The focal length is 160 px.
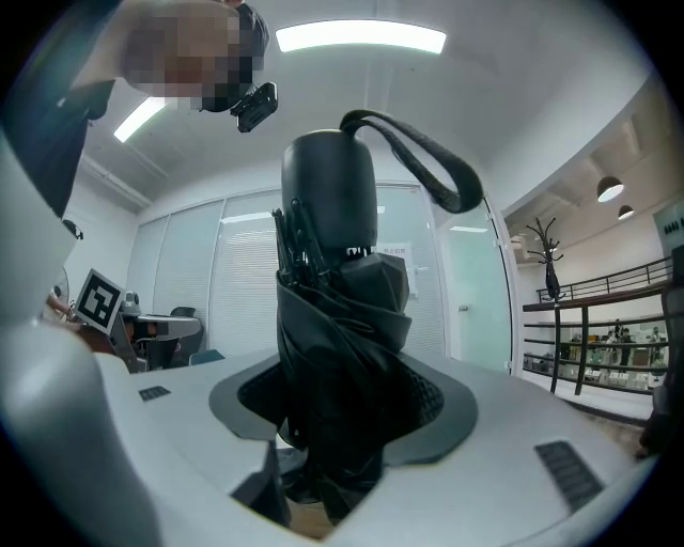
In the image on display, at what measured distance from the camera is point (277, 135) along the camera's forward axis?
1638 millimetres

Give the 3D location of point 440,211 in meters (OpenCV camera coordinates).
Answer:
(0.978, -0.597, 1.463)

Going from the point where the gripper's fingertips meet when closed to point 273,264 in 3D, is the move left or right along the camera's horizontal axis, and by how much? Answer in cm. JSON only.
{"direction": "left", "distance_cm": 62.1}

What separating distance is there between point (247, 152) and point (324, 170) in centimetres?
241.5

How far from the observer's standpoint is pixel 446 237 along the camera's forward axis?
1.406m

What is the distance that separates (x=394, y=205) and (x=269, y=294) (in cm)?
138.3

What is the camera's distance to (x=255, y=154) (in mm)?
1594

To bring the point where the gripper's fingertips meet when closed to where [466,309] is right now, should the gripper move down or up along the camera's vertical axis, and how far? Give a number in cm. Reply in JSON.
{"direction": "down", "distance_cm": 31.9}

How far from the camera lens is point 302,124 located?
5.424 ft

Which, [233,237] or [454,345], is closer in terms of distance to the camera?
[454,345]

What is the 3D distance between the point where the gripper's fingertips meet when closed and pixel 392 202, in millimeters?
1573

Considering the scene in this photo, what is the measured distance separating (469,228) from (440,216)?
37.0 cm

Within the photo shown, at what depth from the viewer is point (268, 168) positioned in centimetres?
154.5

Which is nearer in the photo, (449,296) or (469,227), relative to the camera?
(449,296)

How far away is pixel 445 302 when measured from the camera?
49.30 inches

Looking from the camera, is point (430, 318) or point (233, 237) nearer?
point (430, 318)

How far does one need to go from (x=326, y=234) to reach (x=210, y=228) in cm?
200.8

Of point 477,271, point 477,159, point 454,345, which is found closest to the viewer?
point 454,345

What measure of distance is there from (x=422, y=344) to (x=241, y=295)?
162.5 cm

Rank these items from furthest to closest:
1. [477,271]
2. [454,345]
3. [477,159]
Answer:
[477,159], [477,271], [454,345]

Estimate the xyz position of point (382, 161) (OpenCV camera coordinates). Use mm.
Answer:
(396, -1154, 1528)

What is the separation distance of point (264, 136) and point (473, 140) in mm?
2908

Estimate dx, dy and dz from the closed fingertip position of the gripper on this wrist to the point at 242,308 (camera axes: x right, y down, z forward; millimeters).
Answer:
(-901, 290, 1162)

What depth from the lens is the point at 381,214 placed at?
1.419 metres

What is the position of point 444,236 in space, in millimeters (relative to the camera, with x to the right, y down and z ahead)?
(954, -316, 1406)

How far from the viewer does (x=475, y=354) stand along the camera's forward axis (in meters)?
1.198

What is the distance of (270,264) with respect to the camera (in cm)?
134.2
